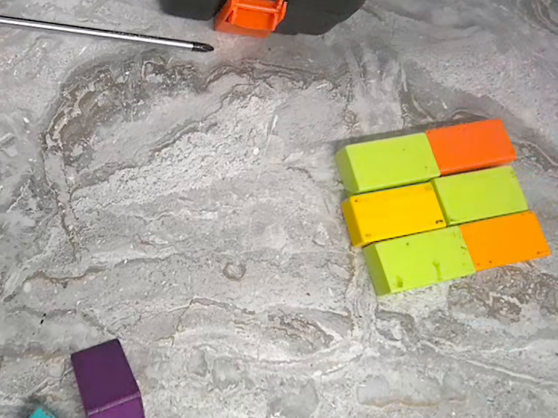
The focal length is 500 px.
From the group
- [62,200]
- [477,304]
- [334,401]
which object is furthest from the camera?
[477,304]

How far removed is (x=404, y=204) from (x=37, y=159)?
234mm

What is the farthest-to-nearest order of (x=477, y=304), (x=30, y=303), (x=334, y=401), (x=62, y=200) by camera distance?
(x=477, y=304)
(x=334, y=401)
(x=62, y=200)
(x=30, y=303)

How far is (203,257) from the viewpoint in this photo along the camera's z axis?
1.006 feet

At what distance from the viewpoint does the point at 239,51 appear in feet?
1.19

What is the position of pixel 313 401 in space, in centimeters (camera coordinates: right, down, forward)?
(1.7, 10.4, 30.5)

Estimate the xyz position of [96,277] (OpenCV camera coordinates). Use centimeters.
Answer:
(-10.7, 3.7, 27.8)

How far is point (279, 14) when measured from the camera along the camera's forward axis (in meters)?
0.34

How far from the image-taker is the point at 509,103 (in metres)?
0.43

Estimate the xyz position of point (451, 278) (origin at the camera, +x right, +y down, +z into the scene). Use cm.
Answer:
(9.9, 4.0, 34.8)

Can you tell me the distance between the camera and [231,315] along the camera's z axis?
11.90 inches

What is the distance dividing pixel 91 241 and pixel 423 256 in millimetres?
204

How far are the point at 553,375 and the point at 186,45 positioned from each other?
0.31 m

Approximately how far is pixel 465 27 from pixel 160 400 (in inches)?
13.66

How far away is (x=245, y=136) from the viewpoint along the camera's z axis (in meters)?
0.34

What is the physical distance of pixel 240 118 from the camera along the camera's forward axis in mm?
346

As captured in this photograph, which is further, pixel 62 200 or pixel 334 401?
pixel 334 401

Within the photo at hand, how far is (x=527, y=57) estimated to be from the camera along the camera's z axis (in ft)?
1.47

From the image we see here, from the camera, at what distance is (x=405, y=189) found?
35.9cm

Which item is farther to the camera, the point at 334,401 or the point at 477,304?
the point at 477,304

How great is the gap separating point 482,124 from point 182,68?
209mm

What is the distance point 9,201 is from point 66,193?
0.114 ft
